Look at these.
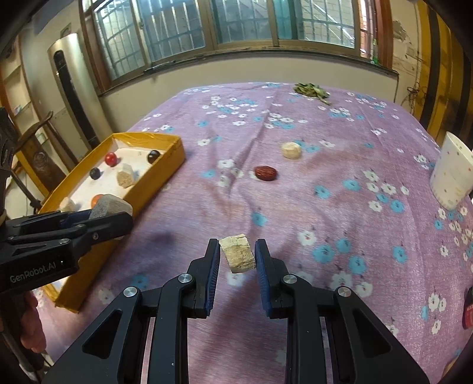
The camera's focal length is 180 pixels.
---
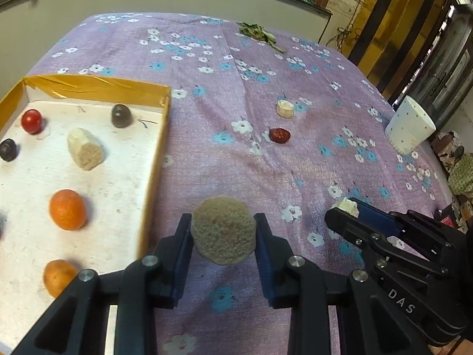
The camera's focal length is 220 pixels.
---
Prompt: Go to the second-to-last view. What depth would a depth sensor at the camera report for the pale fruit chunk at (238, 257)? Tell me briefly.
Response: Somewhere near 10.6cm.

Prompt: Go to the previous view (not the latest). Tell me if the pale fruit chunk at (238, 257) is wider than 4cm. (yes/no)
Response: no

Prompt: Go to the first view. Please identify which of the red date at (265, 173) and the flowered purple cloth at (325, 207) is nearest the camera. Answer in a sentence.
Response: The flowered purple cloth is closest.

